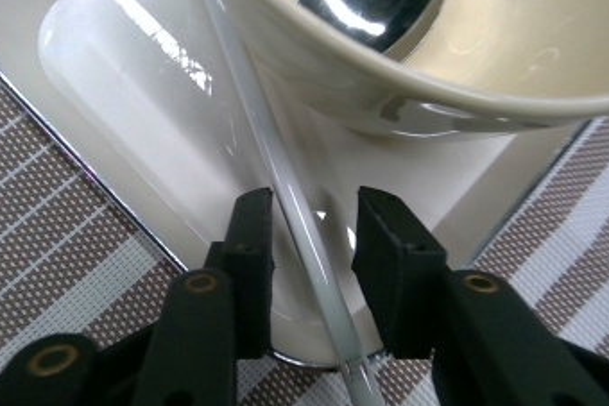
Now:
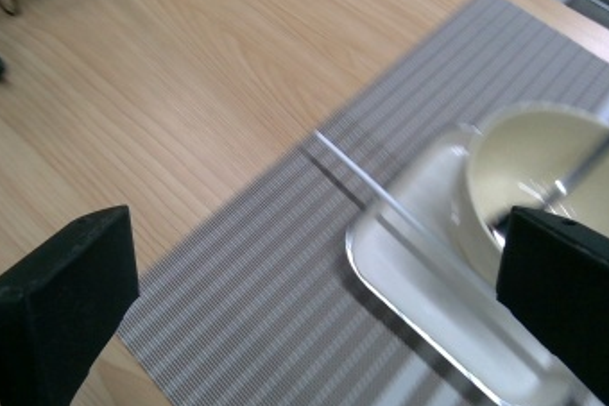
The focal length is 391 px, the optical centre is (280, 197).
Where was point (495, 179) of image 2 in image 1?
out of view
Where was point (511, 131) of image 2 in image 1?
out of view
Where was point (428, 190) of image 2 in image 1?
out of view
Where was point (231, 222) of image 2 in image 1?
out of view
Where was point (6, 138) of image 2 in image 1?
out of view
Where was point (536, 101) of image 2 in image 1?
out of view
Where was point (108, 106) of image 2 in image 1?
out of view
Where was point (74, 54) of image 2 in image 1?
out of view
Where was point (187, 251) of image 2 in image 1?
out of view
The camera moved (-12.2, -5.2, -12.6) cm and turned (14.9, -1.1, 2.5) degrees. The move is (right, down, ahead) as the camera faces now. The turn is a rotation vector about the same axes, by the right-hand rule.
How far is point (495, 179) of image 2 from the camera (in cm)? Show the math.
Match in image 1: out of view, so can't triangulate
Depth ≈ 27.3 cm
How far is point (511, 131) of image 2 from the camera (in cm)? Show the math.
Match in image 1: out of view, so can't triangulate
Depth ≈ 24.1 cm
